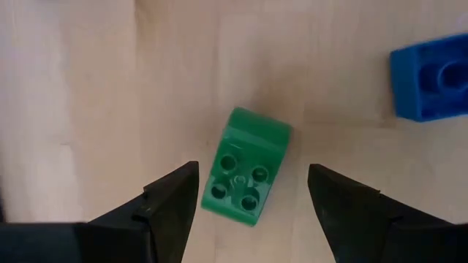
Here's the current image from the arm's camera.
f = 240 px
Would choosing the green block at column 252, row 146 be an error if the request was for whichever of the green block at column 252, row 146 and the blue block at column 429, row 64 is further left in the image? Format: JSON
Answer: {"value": "no"}
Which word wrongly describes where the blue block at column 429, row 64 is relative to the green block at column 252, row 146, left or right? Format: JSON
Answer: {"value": "left"}
